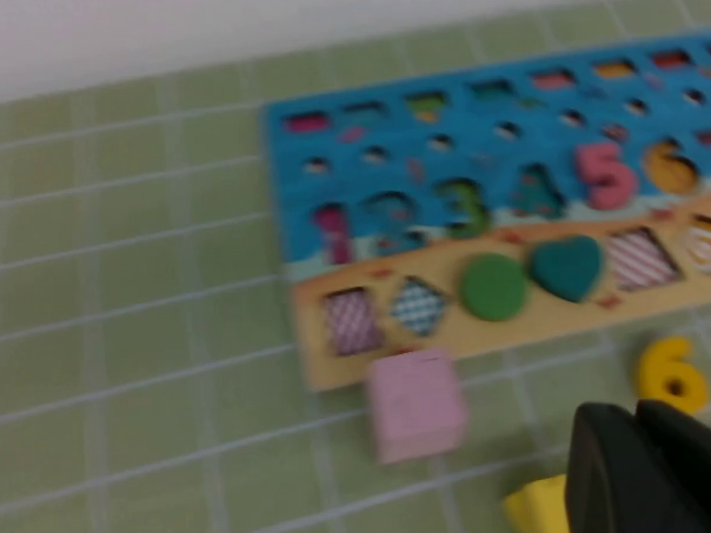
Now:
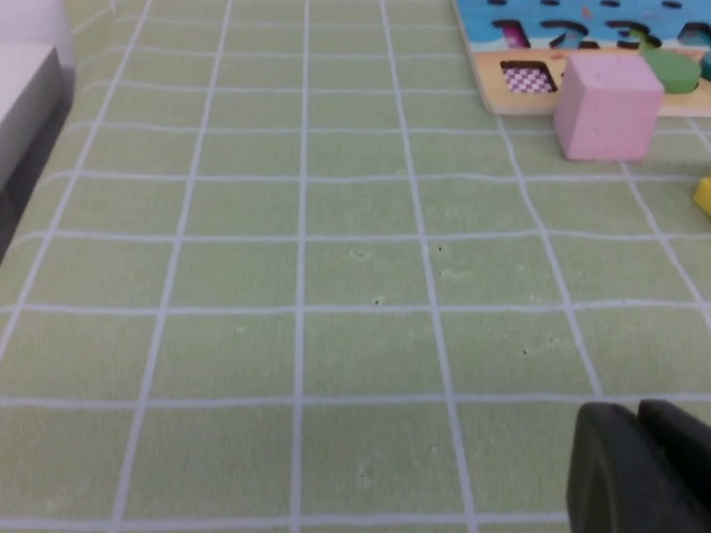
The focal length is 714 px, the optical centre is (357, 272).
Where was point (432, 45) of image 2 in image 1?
[243, 257]
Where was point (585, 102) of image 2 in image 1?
[399, 442]
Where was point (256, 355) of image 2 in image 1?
out of view
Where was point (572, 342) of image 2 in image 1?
out of view
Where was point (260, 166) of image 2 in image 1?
out of view
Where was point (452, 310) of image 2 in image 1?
out of view
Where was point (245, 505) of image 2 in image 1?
out of view
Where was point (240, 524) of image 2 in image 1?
out of view
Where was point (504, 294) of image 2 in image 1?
out of view
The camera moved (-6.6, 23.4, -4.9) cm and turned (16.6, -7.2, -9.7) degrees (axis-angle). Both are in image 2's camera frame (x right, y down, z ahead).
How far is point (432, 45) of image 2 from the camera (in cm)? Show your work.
In image 1: (243, 257)
Lens distortion: small
With the camera's turn undone = (243, 257) rotated by (-16.6, 7.2, 9.7) degrees = (318, 455)
Shift in y = 455 − 45 = 410 px
Pixels from centre = 455 − 272 = 183 px
Depth = (focal length × move down − pixels from centre × move ahead) ÷ shift = (714 × 23.4 − 183 × (-4.9)) ÷ 410 = (16707.6 − (-896.7)) ÷ 410 = 17604.3 ÷ 410 = 42.9 cm
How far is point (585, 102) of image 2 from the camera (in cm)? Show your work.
In image 1: (399, 442)
Lens distortion: small
With the camera's turn undone = (399, 442) rotated by (-16.6, 7.2, 9.7) degrees = (449, 702)
Shift in y = 702 − 102 = 600 px
Pixels from centre = 702 − 272 = 430 px
Depth = (focal length × move down − pixels from centre × move ahead) ÷ shift = (714 × 23.4 − 430 × (-4.9)) ÷ 600 = (16707.6 − (-2107)) ÷ 600 = 18814.6 ÷ 600 = 31.4 cm
